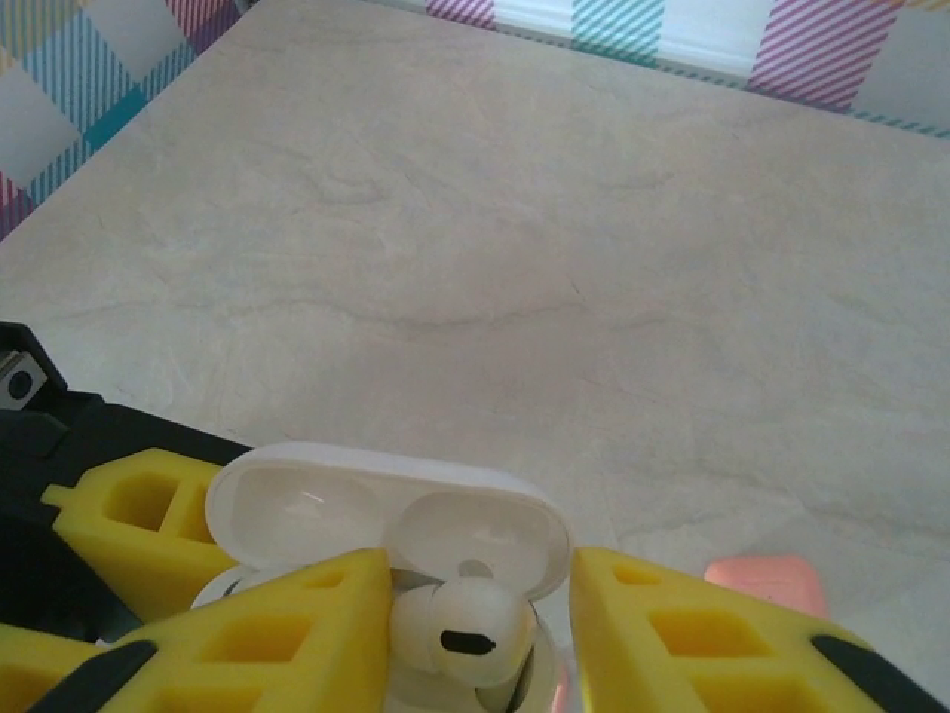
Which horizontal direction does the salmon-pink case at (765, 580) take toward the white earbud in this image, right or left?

Left.

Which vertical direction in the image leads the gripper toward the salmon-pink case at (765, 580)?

Down.

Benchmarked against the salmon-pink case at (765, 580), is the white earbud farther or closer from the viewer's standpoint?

Closer.

